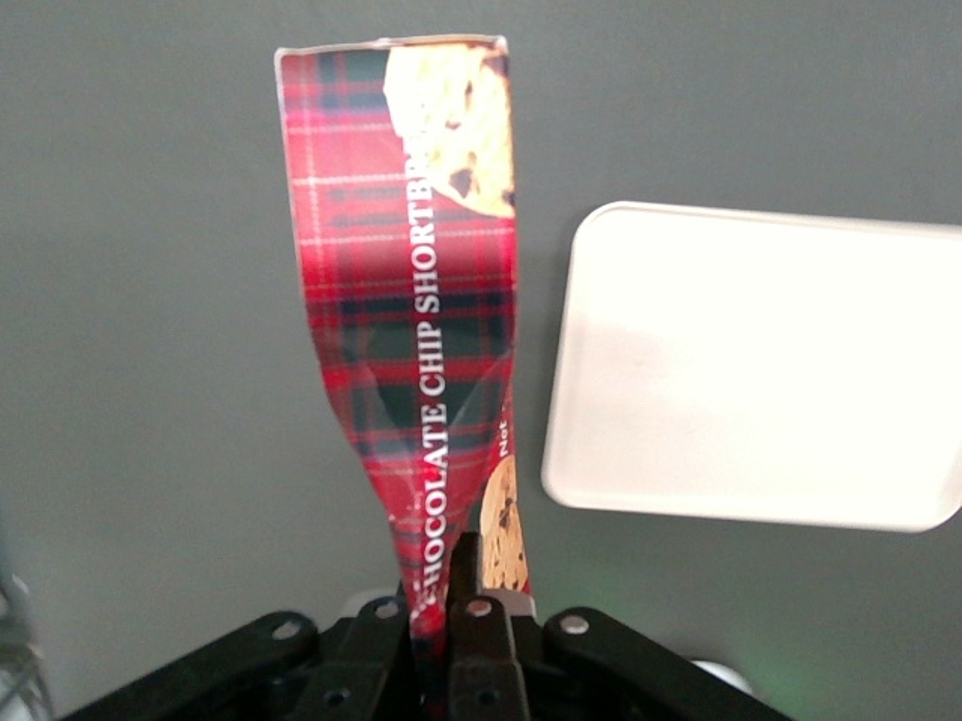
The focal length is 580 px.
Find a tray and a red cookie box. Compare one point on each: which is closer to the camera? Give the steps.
Tray: pixel (752, 368), depth ~ 48.8 cm
Red cookie box: pixel (408, 271), depth ~ 9.6 cm
Depths: 9.6 < 48.8
Closer: red cookie box
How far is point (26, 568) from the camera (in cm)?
54.4
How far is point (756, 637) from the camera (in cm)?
57.9
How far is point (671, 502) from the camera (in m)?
0.530
